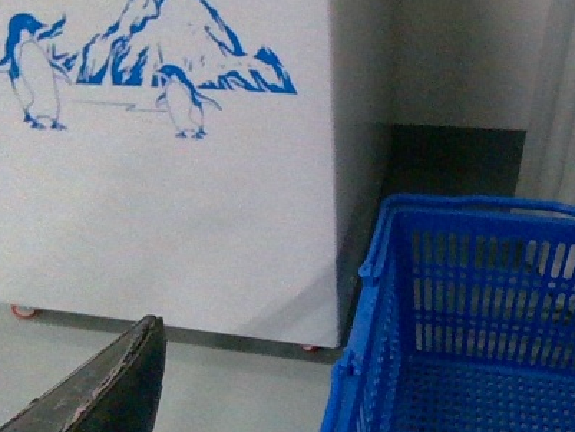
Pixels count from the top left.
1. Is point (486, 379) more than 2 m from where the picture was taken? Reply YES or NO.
NO
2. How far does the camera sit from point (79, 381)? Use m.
The camera is 0.084 m from point (79, 381).
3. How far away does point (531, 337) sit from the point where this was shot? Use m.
0.697 m.
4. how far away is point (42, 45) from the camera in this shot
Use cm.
Roughly 60.2 cm from the viewpoint.
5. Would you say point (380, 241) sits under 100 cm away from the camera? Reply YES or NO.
YES
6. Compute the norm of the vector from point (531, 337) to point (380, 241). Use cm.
Roughly 27.5 cm in a straight line.
